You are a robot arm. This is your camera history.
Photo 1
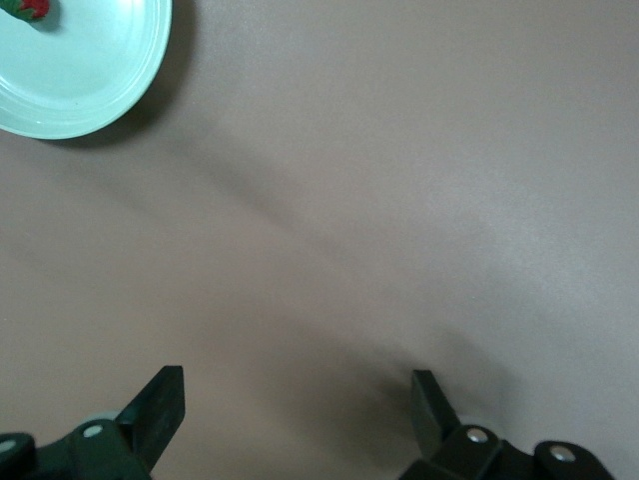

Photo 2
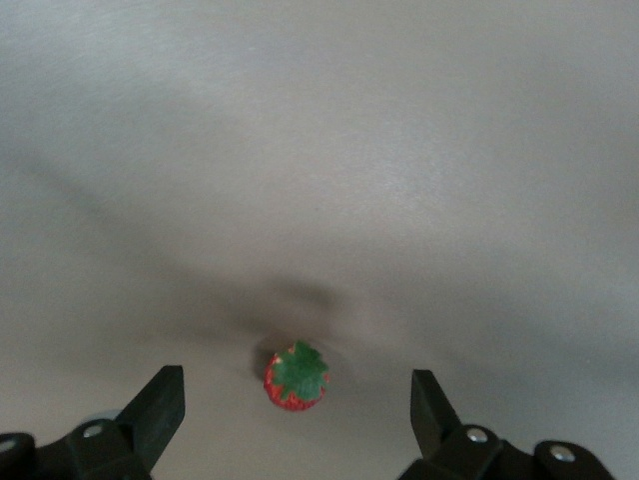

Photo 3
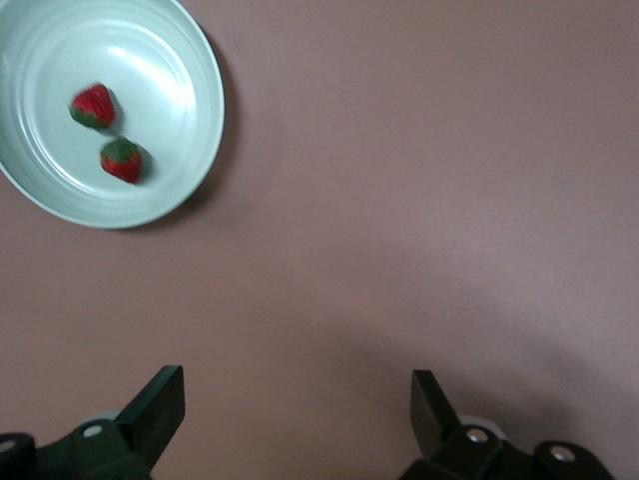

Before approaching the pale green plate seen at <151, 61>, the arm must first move 13.2 cm to the left and 19.9 cm up.
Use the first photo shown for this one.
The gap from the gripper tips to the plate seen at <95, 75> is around 27.9 cm.
